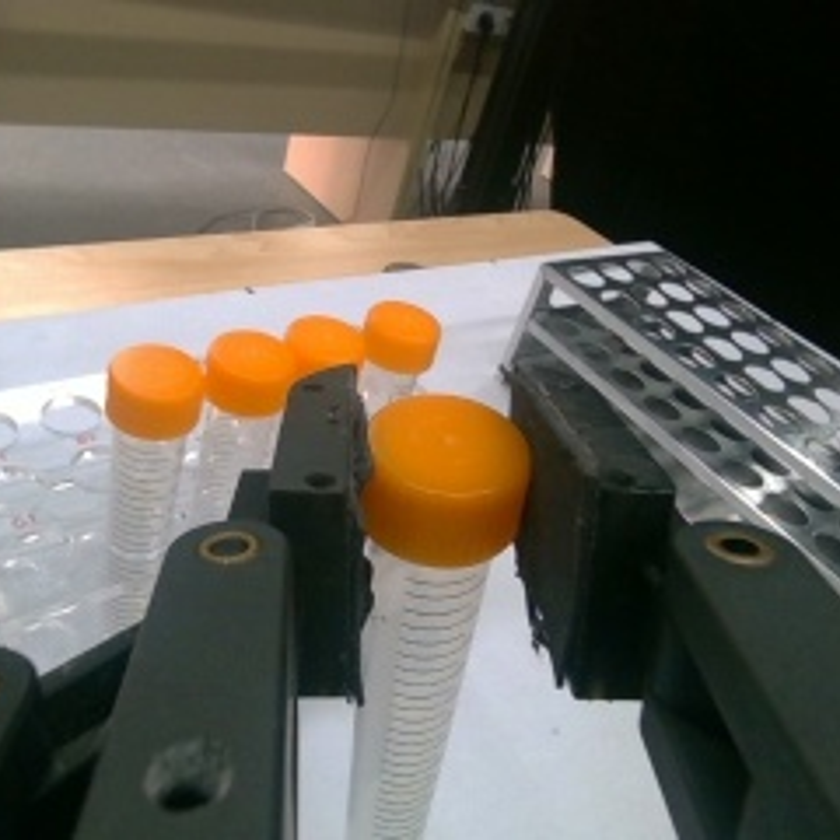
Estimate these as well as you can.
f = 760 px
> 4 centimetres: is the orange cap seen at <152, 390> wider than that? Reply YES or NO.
NO.
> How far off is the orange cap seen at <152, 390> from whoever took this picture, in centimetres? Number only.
15.9
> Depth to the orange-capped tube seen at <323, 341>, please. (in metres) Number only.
0.188
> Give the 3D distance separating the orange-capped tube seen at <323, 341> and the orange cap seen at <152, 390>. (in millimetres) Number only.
47
